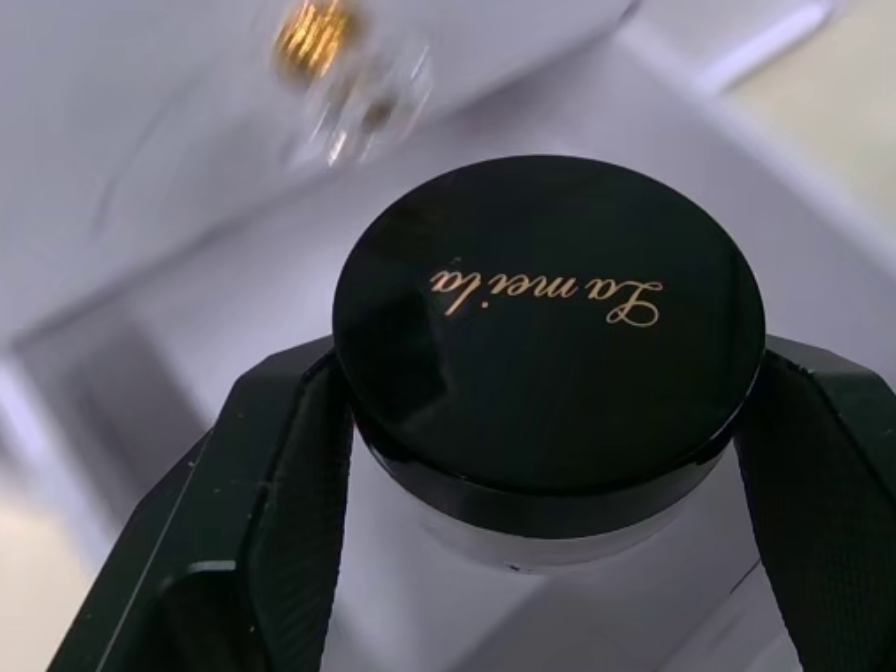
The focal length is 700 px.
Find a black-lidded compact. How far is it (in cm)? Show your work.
Position in the image: (546, 340)
Opposite edges: (350, 256), (728, 429)
Apparent size = √((728 - 350)² + (429 - 256)²) = 416 px
Actual size ≈ 4.9 cm
Distance = focal length × actual size / apparent size = 700 × 4.9 / 416 = 8.2 cm
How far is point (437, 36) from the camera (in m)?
0.11
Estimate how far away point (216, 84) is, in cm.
8.9
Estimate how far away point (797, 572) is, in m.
0.08
